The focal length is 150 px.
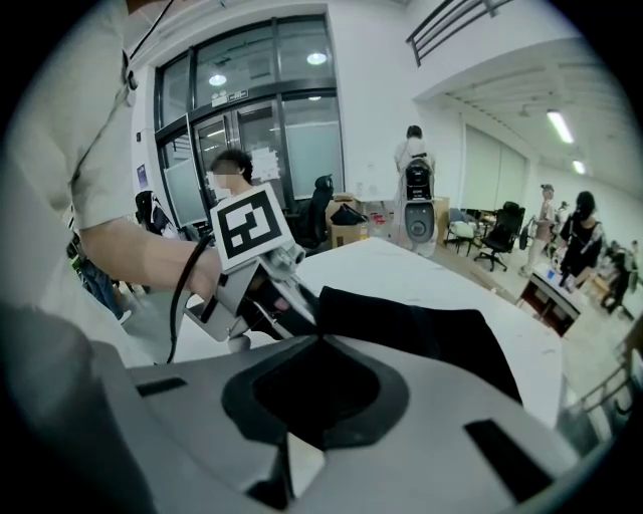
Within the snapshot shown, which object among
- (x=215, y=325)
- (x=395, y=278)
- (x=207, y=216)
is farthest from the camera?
(x=207, y=216)

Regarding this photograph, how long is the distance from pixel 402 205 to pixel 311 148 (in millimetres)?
1741

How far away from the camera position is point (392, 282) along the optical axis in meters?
0.364

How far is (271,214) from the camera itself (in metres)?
0.121

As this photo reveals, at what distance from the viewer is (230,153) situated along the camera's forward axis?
0.721 meters

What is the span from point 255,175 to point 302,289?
276.7 cm

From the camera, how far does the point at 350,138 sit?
1881mm

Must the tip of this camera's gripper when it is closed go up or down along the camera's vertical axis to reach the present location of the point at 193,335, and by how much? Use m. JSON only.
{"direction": "down", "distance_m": 0.120}

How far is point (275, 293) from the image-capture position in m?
0.129

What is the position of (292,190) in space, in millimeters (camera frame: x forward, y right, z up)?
(2424, -540, 1169)

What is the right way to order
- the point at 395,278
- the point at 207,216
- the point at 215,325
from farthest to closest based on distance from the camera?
the point at 207,216 > the point at 395,278 > the point at 215,325

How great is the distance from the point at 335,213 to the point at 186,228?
10.301ft

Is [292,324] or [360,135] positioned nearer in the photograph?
[292,324]

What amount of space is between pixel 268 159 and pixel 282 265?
8.987 feet

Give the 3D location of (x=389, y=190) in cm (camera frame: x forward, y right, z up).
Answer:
(223.5, 105.1, 111.6)

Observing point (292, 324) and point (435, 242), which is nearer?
point (292, 324)

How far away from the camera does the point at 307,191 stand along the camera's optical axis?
98.02 inches

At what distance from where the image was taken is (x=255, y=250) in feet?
0.374

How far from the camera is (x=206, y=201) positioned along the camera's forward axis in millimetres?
2303

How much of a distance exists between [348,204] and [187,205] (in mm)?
3062

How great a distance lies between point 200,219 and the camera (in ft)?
8.114

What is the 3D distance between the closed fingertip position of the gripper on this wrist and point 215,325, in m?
0.107

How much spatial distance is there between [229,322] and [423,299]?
361mm

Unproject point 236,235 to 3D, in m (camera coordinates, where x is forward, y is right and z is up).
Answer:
(0.116, -0.073, 0.020)

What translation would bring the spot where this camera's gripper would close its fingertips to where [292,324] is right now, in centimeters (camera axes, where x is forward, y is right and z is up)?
(2.1, -2.1, -0.6)

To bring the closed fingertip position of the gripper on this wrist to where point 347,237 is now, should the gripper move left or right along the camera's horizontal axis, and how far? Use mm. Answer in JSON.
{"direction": "right", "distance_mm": 285}

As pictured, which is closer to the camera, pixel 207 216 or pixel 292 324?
pixel 292 324
